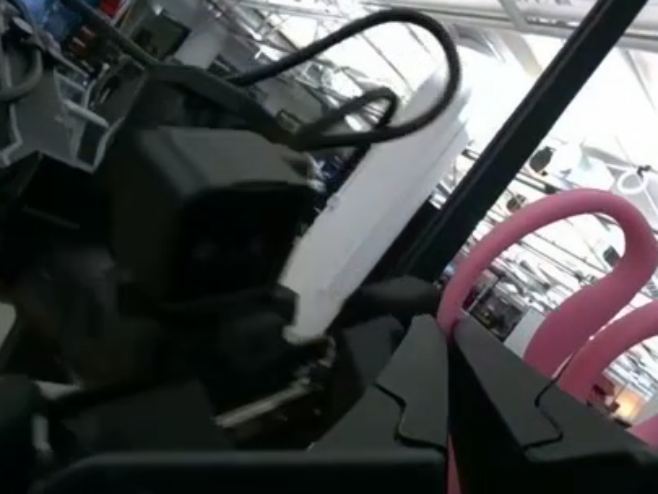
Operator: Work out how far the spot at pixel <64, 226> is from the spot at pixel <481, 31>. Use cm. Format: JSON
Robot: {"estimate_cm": 431.7}
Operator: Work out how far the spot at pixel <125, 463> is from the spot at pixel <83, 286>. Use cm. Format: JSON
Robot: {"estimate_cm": 17.6}
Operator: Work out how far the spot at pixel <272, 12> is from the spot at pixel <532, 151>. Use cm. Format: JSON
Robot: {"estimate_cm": 463.1}
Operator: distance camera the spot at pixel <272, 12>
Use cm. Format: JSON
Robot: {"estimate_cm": 465.6}
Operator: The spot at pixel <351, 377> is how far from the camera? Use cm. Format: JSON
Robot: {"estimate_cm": 17.0}
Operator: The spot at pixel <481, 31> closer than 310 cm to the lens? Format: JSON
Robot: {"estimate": false}
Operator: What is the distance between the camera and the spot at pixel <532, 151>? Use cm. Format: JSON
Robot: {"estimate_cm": 51.1}
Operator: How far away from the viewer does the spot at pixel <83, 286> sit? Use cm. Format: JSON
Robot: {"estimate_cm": 19.7}
